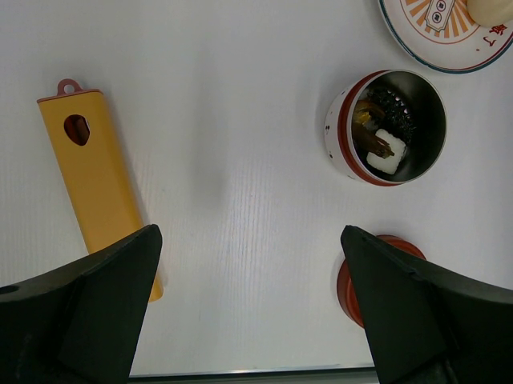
Along the tool axis, the yellow bar sits beyond the tool tip by 10 centimeters.
The side of the gripper that the yellow bar is on is the left.
